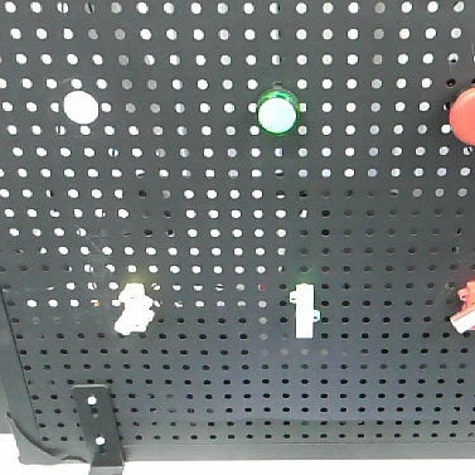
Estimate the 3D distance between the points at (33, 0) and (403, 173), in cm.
25.6
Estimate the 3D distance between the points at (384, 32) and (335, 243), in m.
0.154
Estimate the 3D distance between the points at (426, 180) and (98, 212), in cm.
23.0
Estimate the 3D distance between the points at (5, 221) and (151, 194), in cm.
11.0
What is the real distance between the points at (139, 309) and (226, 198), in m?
0.109
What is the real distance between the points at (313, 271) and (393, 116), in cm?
13.1
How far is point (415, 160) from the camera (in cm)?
41.6
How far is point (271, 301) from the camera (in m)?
0.470
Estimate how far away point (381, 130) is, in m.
0.409
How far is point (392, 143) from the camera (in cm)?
41.1
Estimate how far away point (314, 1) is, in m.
0.371
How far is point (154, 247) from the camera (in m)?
0.447
